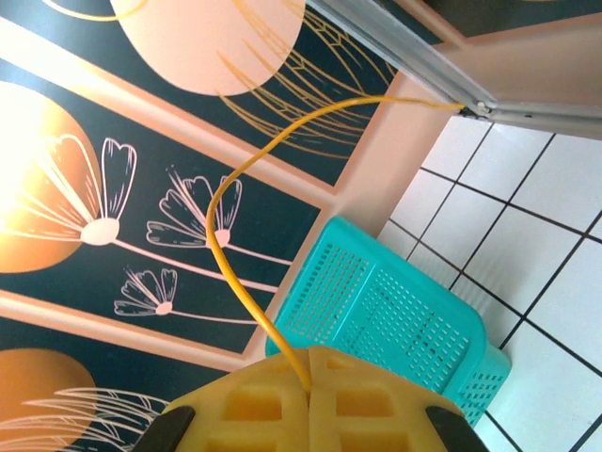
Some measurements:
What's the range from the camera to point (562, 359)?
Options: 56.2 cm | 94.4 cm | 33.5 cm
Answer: 33.5 cm
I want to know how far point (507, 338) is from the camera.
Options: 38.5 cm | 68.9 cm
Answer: 38.5 cm
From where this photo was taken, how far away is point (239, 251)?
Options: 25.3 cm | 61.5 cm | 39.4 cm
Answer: 61.5 cm
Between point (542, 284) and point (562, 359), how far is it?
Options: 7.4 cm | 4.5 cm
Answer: 7.4 cm
